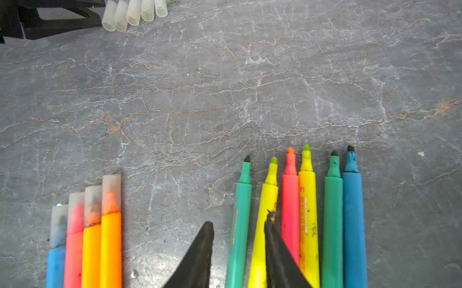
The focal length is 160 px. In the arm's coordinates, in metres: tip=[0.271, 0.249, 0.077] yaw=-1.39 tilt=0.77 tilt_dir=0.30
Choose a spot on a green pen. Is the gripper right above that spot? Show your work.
Green pen: at (243, 199)
Going straight down, the gripper lands at: (242, 217)
Gap right in the image ≈ 0.002 m
Gap up in the image ≈ 0.015 m
Image right, in the arm's axes = (cos(yaw), sin(yaw)) = (cos(-1.39), sin(-1.39)) = (0.180, -0.984)
Image up, in the arm's axes = (-sin(yaw), cos(yaw)) = (0.984, 0.180)
Move = gap right * image right + gap up * image up = 0.002 * (0.180, -0.984) + 0.015 * (0.984, 0.180) = (0.015, 0.001) m
Target = tip + move = (0.271, 0.249) + (0.015, 0.001) = (0.286, 0.250) m
Length of the move = sqrt(0.015^2 + 0.001^2) = 0.015 m
Lined up (within 0.02 m)? 0.015 < 0.02, so yes
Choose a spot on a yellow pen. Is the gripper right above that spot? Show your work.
Yellow pen: at (271, 184)
Going straight down, the gripper lands at: (242, 217)
Gap right in the image ≈ 0.028 m
Gap up in the image ≈ 0.026 m
Image right, in the arm's axes = (cos(yaw), sin(yaw)) = (cos(-1.39), sin(-1.39)) = (0.180, -0.984)
Image up, in the arm's axes = (-sin(yaw), cos(yaw)) = (0.984, 0.180)
Move = gap right * image right + gap up * image up = 0.028 * (0.180, -0.984) + 0.026 * (0.984, 0.180) = (0.031, -0.023) m
Target = tip + move = (0.271, 0.249) + (0.031, -0.023) = (0.302, 0.226) m
Length of the move = sqrt(0.031^2 + (-0.023)^2) = 0.039 m
Lined up (within 0.02 m)? 0.039 >= 0.02, so no
